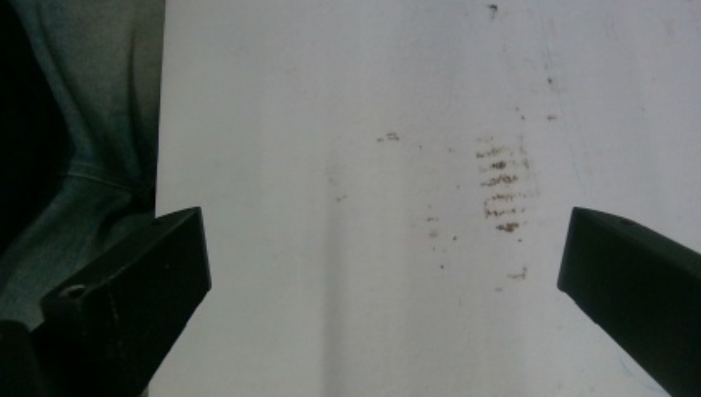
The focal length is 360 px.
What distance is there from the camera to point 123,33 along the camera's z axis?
34.9 cm

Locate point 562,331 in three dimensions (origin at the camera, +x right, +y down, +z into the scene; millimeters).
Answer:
(143, 90, 239)

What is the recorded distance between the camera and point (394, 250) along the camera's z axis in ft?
0.792

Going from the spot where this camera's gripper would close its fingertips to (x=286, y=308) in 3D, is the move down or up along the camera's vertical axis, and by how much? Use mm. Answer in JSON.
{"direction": "down", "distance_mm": 63}

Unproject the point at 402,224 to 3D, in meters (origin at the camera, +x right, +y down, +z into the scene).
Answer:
(0.036, 0.018, 0.246)

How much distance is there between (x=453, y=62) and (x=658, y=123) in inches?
6.70

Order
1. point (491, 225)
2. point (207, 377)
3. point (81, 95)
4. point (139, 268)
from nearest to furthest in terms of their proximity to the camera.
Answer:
1. point (139, 268)
2. point (207, 377)
3. point (491, 225)
4. point (81, 95)

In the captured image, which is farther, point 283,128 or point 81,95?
point 81,95

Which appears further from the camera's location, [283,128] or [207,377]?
[283,128]

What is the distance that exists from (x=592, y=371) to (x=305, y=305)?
0.637 ft

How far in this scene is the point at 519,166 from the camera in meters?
0.263

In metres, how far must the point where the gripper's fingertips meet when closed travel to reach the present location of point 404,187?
0.143

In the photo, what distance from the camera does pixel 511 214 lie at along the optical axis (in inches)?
10.01

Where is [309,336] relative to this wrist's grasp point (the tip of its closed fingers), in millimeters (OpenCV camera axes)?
(-34, 80, 112)

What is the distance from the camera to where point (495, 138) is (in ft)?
0.874

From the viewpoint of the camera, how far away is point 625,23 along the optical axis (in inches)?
11.83

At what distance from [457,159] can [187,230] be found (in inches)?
8.39

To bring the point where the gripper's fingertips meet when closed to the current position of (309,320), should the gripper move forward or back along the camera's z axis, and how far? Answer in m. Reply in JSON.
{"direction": "forward", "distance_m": 0.114}

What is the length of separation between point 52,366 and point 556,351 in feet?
0.878

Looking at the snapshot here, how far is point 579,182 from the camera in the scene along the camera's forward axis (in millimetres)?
265

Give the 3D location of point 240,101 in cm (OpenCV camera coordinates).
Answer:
(-7.8, -6.8, 25.5)

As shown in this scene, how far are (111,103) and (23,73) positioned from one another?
6.6cm

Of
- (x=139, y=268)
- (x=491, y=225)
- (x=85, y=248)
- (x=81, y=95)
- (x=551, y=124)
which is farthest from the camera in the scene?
(x=81, y=95)

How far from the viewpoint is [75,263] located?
0.311 m

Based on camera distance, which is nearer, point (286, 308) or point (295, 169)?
point (286, 308)

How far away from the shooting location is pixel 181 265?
82mm

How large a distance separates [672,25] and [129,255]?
1.392ft
